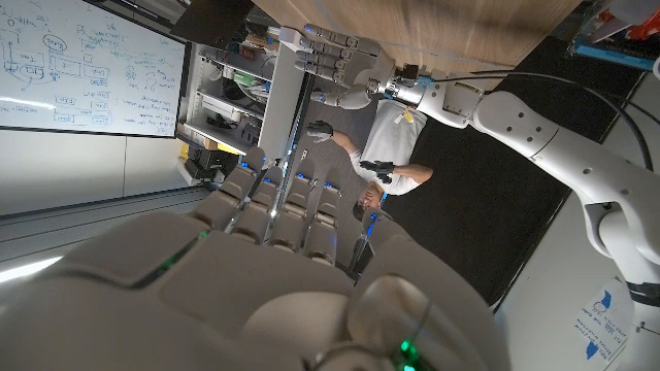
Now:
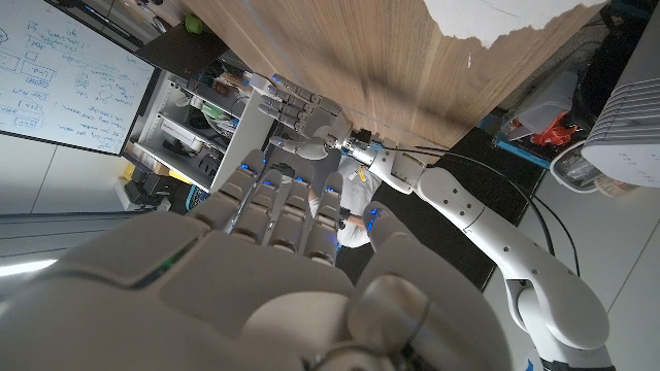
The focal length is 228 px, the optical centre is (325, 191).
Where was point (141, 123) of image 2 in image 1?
[185, 103]
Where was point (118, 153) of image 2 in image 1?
[172, 135]
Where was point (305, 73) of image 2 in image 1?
[338, 12]
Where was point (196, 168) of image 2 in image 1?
[239, 138]
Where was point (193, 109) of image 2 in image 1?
[226, 81]
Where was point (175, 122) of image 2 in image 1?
[213, 96]
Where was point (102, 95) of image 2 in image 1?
[149, 83]
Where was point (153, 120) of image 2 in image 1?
[194, 98]
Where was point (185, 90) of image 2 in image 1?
[215, 62]
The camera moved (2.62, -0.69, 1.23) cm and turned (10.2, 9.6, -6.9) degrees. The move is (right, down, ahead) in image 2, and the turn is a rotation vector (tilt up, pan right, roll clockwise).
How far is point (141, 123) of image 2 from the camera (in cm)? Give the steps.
Same point in image 1: (185, 103)
Lens distortion: small, but non-square pixels can throw off triangulation
Estimated depth ≈ 190.9 cm
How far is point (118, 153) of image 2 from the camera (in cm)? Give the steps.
Same point in image 1: (172, 135)
Lens distortion: small
Without the rotation = (172, 135) rotated by (-10.2, -9.6, 6.9) degrees = (123, 150)
Parallax in x = 123 − 118 = 5 px, too small to triangulate
Estimated depth ≈ 181.3 cm
